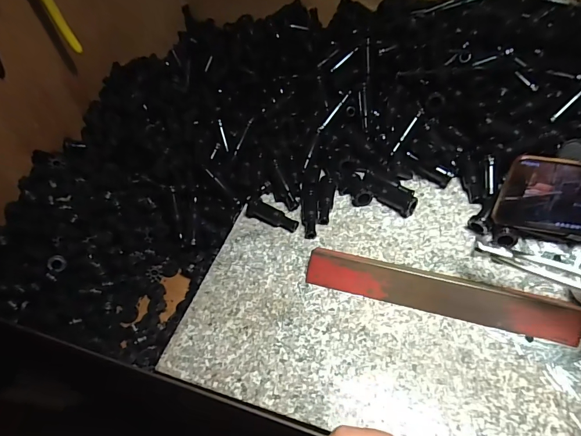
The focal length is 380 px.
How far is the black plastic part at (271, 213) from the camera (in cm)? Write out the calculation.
Opposite edges: (247, 205), (298, 225)
Actual span ~ 6.8 cm
Span in the image = sqrt((298 - 247)**2 + (225 - 205)**2) = 55 px
Distance = focal length * actual span / span in the image = 380 * 6.8 / 55 = 47.0 cm
